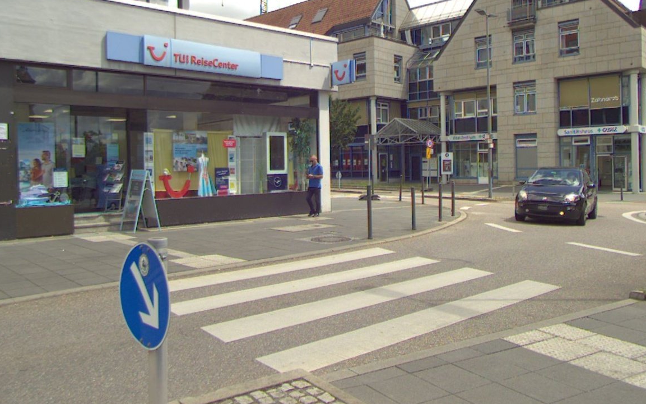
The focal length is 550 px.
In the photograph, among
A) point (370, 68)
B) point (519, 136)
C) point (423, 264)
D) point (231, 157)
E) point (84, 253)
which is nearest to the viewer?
point (423, 264)

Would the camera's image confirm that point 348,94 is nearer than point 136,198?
No

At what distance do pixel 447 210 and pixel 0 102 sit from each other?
11790 millimetres

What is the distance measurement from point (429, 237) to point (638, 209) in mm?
12700

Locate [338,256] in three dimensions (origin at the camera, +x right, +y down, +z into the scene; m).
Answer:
(0.23, 0.82, 8.86)

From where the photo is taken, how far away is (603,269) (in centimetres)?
810

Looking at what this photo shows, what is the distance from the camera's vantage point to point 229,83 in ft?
48.0

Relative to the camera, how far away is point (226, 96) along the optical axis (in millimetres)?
15049

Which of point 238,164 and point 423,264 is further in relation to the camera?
point 238,164

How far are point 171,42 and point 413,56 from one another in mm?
36519

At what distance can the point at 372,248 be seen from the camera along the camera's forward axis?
9752mm

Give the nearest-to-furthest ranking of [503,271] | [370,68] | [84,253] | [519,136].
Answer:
[503,271]
[84,253]
[519,136]
[370,68]

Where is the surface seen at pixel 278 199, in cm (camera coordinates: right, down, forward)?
(-127, -7, 1555)

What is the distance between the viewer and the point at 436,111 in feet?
144

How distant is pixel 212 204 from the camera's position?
1399 centimetres

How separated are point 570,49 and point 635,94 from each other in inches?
190

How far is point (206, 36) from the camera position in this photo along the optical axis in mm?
13449

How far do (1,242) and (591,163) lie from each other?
34.7 meters

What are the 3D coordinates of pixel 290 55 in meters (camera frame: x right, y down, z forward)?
(-0.93, -3.97, 15.27)

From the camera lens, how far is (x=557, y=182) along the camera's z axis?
1512cm

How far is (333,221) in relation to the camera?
13.5 metres

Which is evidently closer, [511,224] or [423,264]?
[423,264]

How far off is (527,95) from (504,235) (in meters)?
32.3
